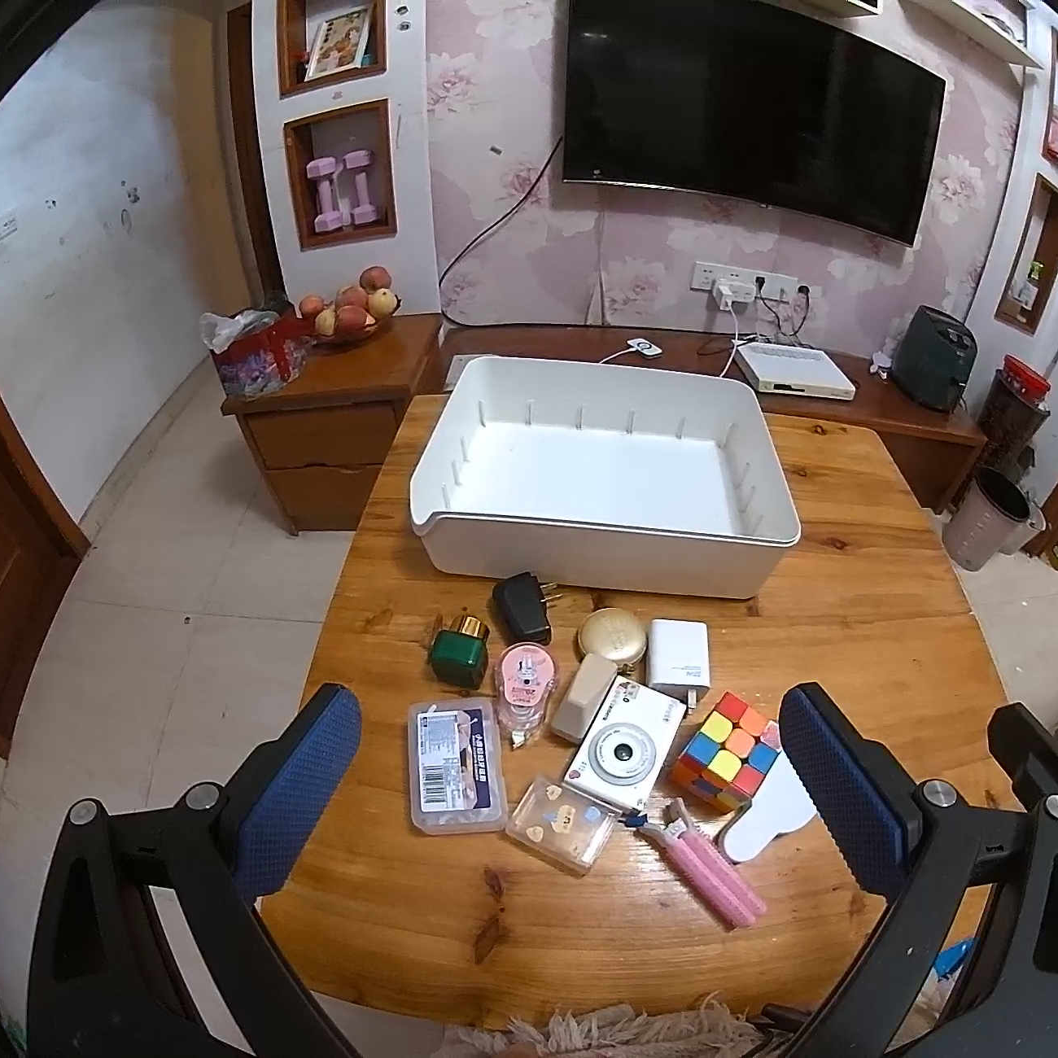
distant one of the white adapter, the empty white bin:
empty white bin
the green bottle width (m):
0.041
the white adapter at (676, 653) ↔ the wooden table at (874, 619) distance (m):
0.217
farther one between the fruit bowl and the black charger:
fruit bowl
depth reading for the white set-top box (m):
1.190
